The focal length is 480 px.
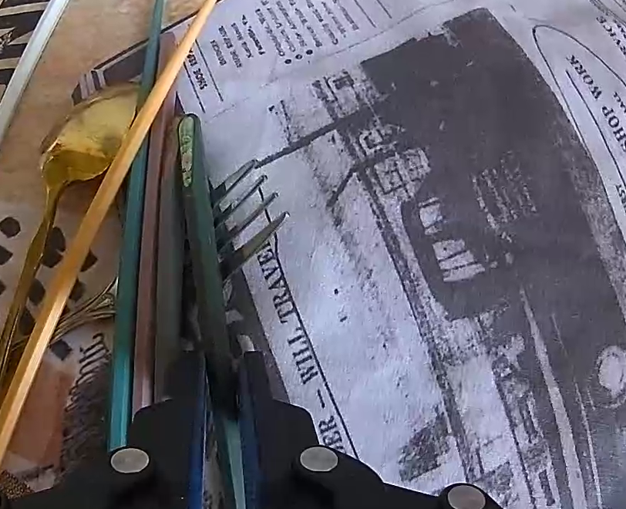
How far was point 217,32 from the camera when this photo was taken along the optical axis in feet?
0.499

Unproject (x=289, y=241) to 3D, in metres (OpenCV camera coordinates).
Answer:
(-0.006, -0.004, 0.132)

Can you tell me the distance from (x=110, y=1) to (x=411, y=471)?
7.83 inches

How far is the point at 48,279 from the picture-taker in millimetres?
136

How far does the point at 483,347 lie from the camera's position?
122mm

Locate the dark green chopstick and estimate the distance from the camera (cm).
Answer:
[200,212], 12.8 cm

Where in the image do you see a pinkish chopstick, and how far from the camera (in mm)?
[154, 235], 130 mm

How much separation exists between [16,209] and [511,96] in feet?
0.561

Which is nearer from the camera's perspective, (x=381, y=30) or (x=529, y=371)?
(x=529, y=371)

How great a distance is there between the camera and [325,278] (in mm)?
129

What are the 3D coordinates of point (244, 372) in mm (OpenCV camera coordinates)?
(-15, 27, 107)

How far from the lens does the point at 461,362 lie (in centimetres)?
12.1

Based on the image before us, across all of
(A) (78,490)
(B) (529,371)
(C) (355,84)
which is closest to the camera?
(A) (78,490)

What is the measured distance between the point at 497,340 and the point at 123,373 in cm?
10.2

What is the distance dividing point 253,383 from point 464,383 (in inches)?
2.25

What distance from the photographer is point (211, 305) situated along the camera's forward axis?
0.119 metres

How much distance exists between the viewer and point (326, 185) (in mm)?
134

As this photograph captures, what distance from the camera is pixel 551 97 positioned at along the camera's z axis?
5.30 inches

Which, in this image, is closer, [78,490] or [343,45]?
[78,490]
